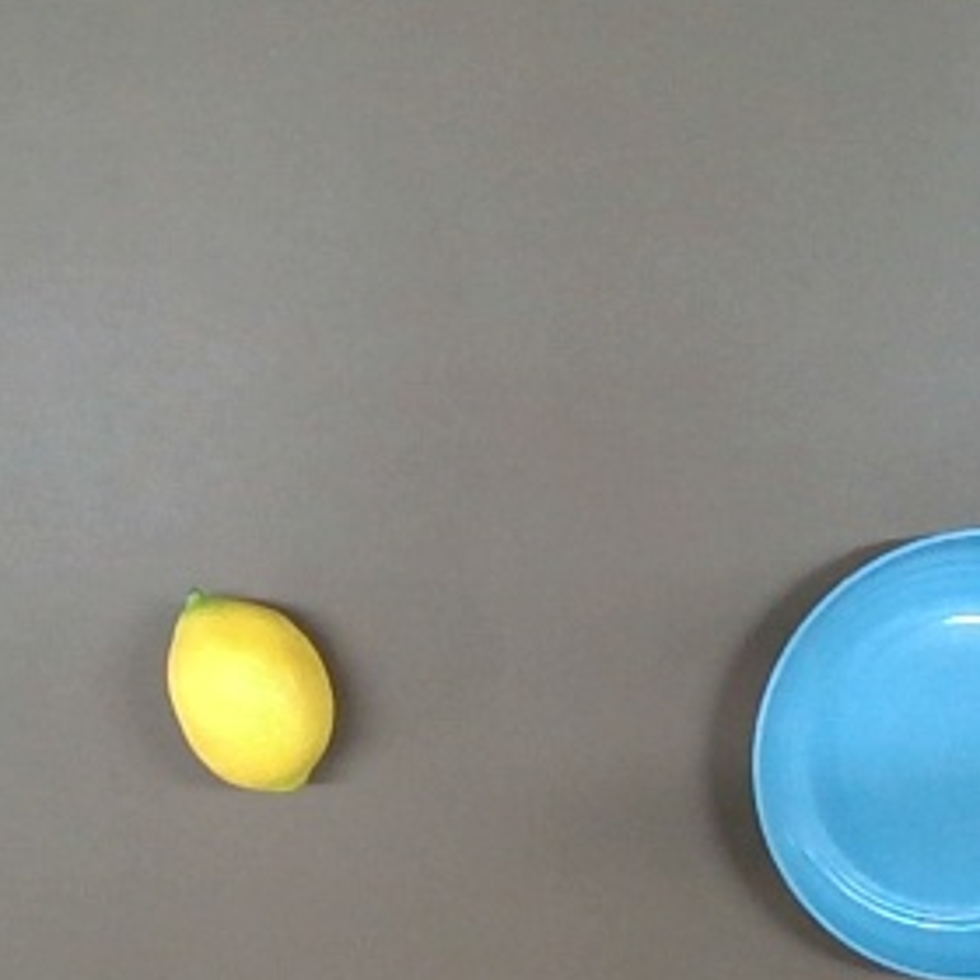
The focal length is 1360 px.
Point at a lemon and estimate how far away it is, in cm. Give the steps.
Position in the image: (250, 684)
Opposite edges: (234, 786), (264, 607)
Apparent span = √((264 − 234)² + (786 − 607)²) = 181 px
True span ≈ 7.6 cm
Distance from the camera = focal length × true span / apparent span = 1360 × 7.6 / 181 = 57.1 cm
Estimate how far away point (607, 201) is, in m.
0.589
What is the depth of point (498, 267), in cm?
59.3
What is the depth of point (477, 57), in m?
0.585
